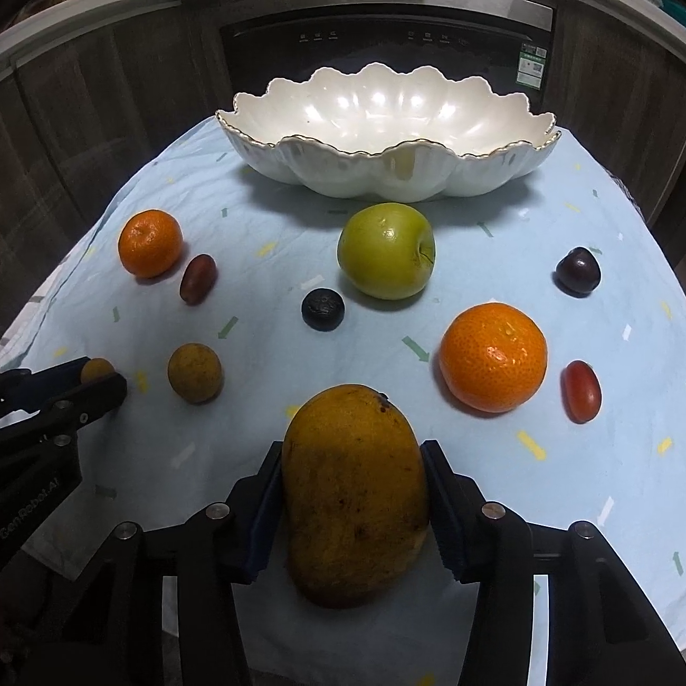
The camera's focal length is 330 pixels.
Based on real dimensions, which is larger, the blueberry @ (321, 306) or the green apple?
A. the green apple B. the blueberry
A

To be placed on the white scalloped bowl @ (292, 144), does the blueberry have to go down or up in the frame?
A. down B. up
B

What displacement of the green apple @ (386, 246), in camera-frame left/right, up/down and forward/back, would make it coincide with the white scalloped bowl @ (292, 144)?
A. right by 4.6 centimeters, then up by 6.3 centimeters, then forward by 0.5 centimeters B. left by 4.6 centimeters, then down by 6.3 centimeters, then forward by 0.5 centimeters C. left by 4.6 centimeters, then up by 6.3 centimeters, then forward by 0.5 centimeters D. right by 4.6 centimeters, then down by 6.3 centimeters, then forward by 0.5 centimeters
C

